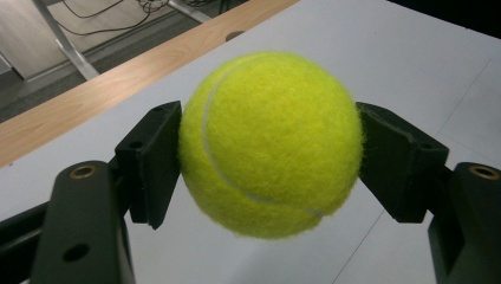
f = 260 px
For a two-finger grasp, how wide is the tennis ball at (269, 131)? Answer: 7 cm
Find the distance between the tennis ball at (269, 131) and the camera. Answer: 8 cm
